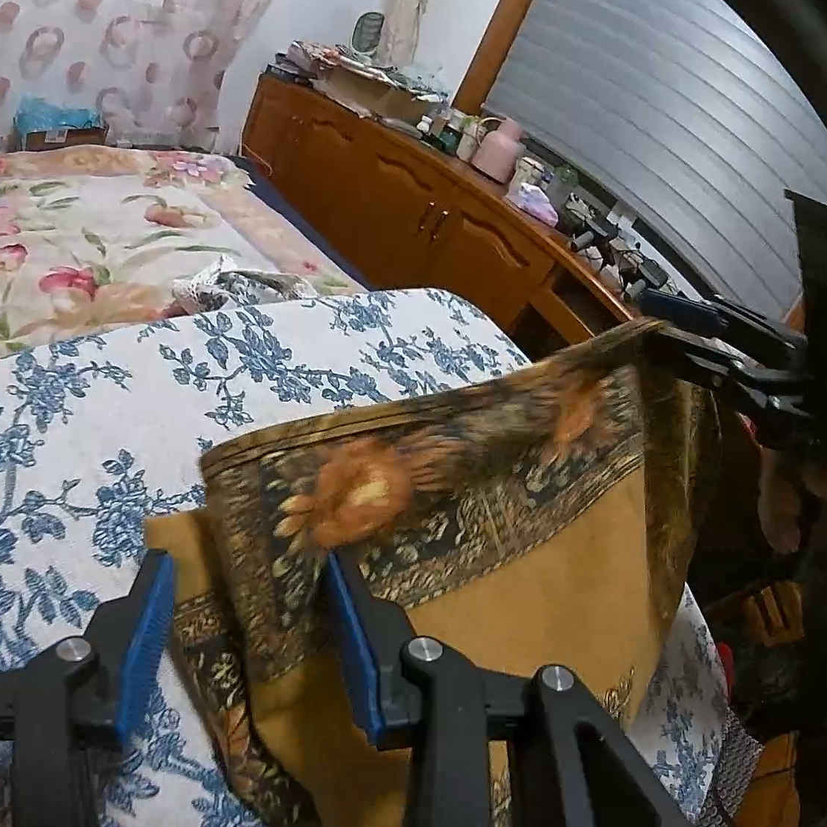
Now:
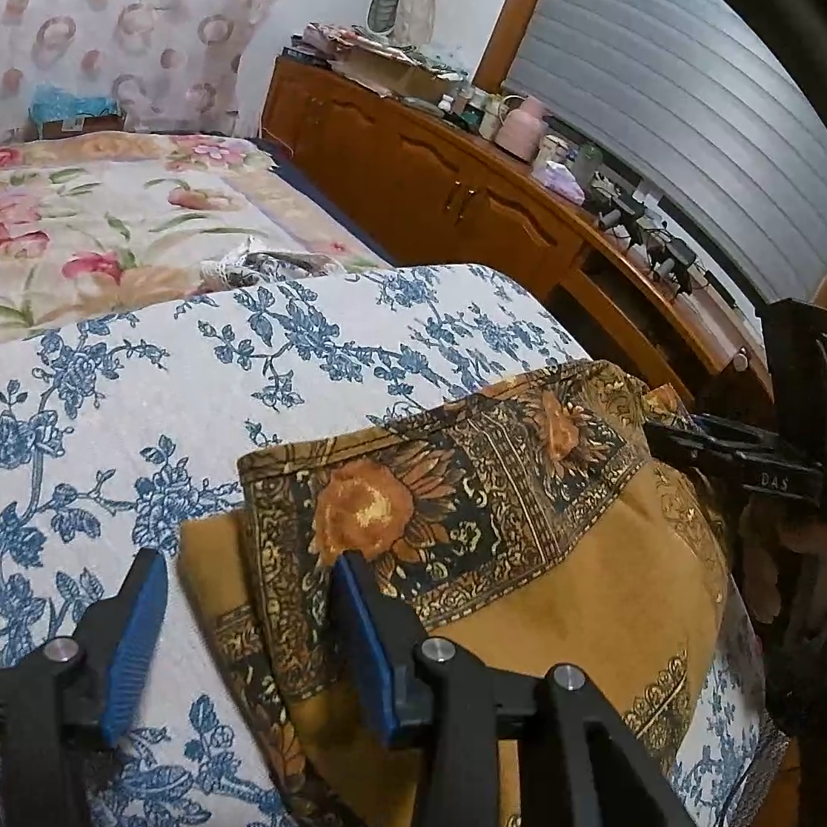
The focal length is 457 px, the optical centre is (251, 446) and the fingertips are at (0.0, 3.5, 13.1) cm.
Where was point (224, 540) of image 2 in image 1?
[186, 535]
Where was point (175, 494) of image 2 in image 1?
[132, 502]
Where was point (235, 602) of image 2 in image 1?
[191, 592]
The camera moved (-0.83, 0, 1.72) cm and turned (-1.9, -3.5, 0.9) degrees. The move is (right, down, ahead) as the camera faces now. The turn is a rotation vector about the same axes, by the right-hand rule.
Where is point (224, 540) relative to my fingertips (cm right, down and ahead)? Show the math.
In image 1: (186, 535)
Lens distortion: too large to triangulate
Depth ~ 12.4 cm
Right of the camera = (x - centre x) * depth / focal length = (224 - 251) * 12.4 / 457 = -0.7 cm
Down from the camera = (y - centre y) * depth / focal length = (540 - 446) * 12.4 / 457 = 2.6 cm
From the fingertips = (right, down, depth) - fingertips = (-0.7, 2.6, 12.4) - (0.0, 3.5, 13.1) = (-0.7, -0.9, -0.7) cm
Between the fingers? maybe
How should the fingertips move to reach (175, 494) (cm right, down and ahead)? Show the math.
In image 1: (132, 502)
Lens distortion: too large to triangulate
Depth ~ 14.4 cm
Right of the camera = (x - centre x) * depth / focal length = (175 - 251) * 14.4 / 457 = -2.4 cm
Down from the camera = (y - centre y) * depth / focal length = (494 - 446) * 14.4 / 457 = 1.5 cm
From the fingertips = (right, down, depth) - fingertips = (-2.4, 1.5, 14.4) - (0.0, 3.5, 13.1) = (-2.4, -2.0, 1.3) cm
Between the fingers? no
